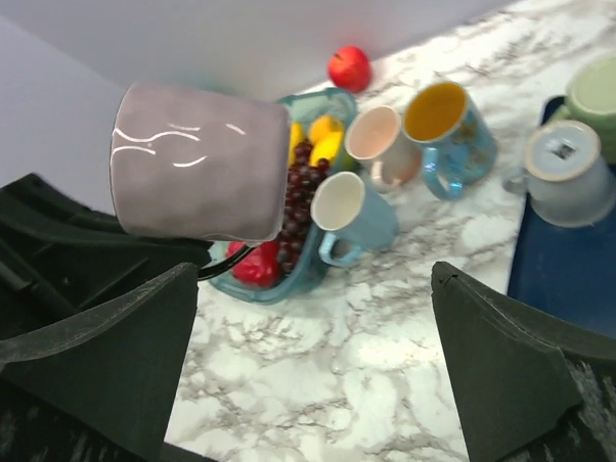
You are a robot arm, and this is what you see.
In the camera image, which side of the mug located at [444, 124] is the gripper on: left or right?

left

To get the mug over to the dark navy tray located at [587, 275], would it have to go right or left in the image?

right

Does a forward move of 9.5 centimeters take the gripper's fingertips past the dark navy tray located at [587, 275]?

no

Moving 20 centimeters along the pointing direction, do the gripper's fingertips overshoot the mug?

no

